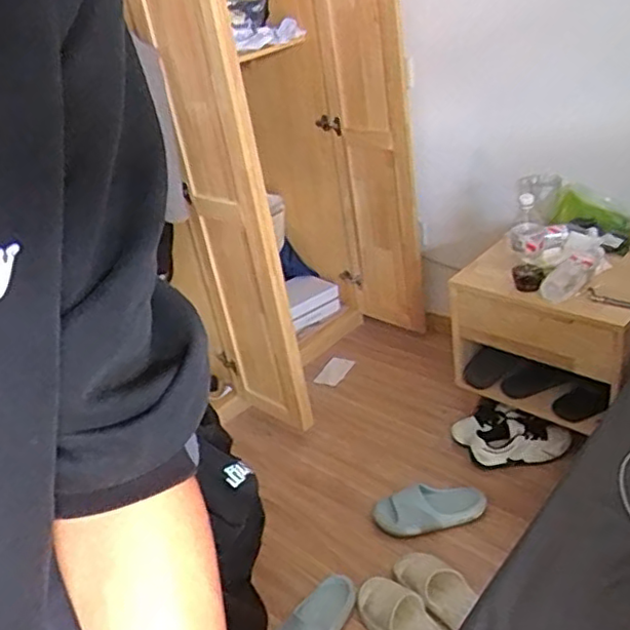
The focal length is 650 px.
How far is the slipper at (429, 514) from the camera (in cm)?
157.1
